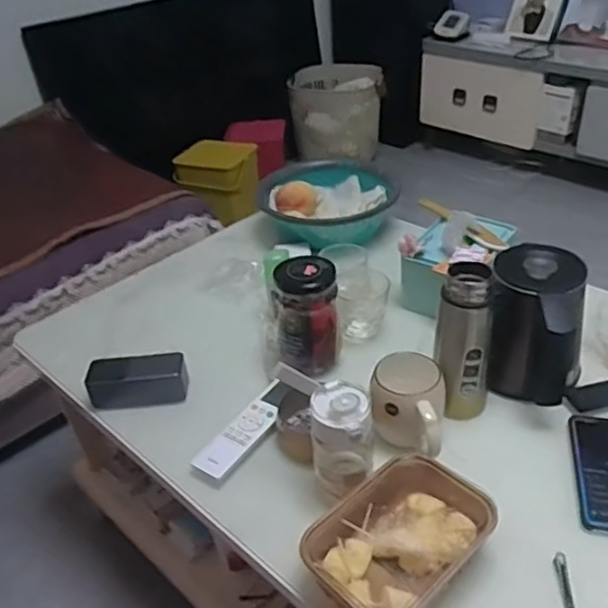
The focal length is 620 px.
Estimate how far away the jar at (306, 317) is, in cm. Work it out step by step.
Edge pixels: (308, 255), (313, 379)
Physical size ≈ 17.0 cm
Apparent size = sqrt((313 - 308)^2 + (379 - 255)^2) = 124 px
Depth = focal length * physical size / apparent size = 620 * 17.0 / 124 = 85.0 cm
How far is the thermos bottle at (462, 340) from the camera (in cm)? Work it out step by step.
Edge pixels: (466, 261), (456, 420)
Physical size ≈ 19.3 cm
Apparent size = sqrt((466 - 456)^2 + (420 - 261)^2) = 159 px
Depth = focal length * physical size / apparent size = 620 * 19.3 / 159 = 75.3 cm
